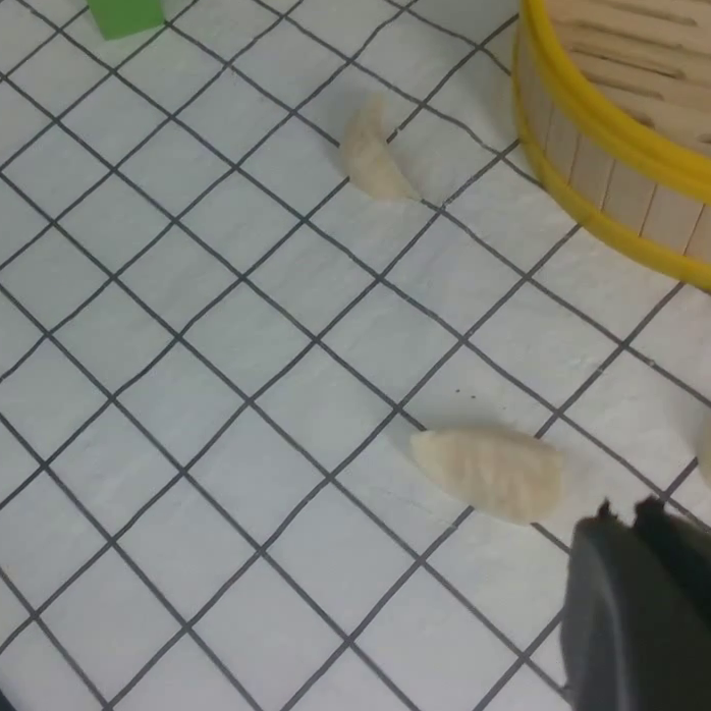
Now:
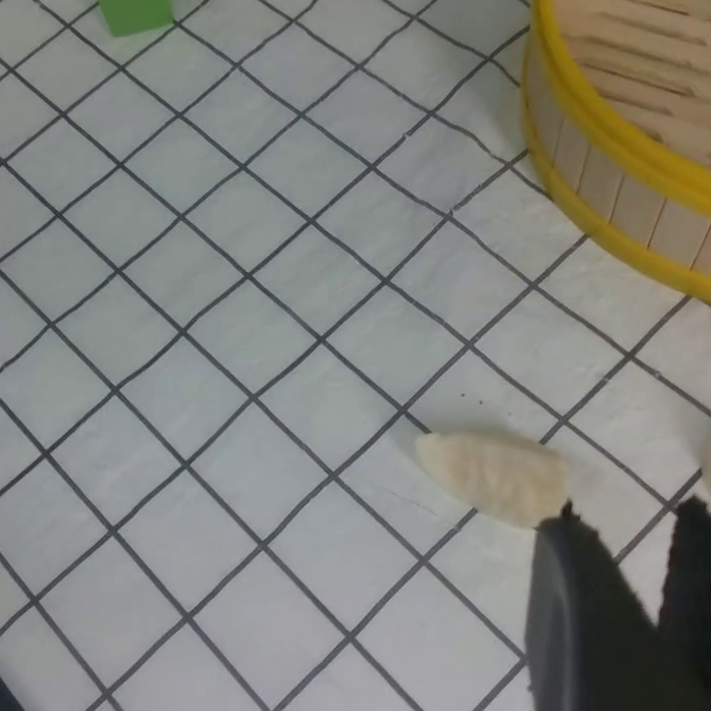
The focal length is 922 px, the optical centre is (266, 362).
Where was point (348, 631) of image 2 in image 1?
[347, 635]
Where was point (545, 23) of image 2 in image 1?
[529, 12]
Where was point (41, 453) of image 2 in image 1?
[39, 465]
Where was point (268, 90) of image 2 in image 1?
[260, 88]
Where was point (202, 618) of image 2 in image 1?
[201, 627]
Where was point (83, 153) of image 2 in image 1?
[76, 159]
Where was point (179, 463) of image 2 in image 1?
[177, 470]
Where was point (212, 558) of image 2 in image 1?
[210, 566]
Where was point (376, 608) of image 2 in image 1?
[374, 611]
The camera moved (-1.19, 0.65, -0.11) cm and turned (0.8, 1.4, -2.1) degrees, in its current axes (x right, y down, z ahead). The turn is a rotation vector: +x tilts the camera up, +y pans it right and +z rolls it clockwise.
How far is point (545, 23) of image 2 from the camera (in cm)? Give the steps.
Same point in image 1: (529, 12)
Lens distortion: small
Without the rotation = (529, 12) rotated by (-0.8, -1.4, 2.1) degrees = (516, 38)
Parallax in x = 516 - 545 = -29 px
Pixels from centre = 516 - 266 = 250 px
Depth = (focal length * move right - pixels from centre * move ahead) / parallax = (922 * (-1.19) - 250 * (-0.11)) / (-29) = (-1097.18 - (-27.5)) / (-29) = -1069.68 / (-29) = 36.9 cm
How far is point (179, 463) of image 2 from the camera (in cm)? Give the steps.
Same point in image 1: (177, 470)
Lens distortion: small
Without the rotation = (177, 470) rotated by (-0.8, -1.4, 2.1) degrees = (150, 480)
Parallax in x = 150 - 179 = -29 px
Pixels from centre = 150 - 266 = -116 px
Depth = (focal length * move right - pixels from centre * move ahead) / parallax = (922 * (-1.19) - (-116) * (-0.11)) / (-29) = (-1097.18 - 12.76) / (-29) = -1109.94 / (-29) = 38.3 cm
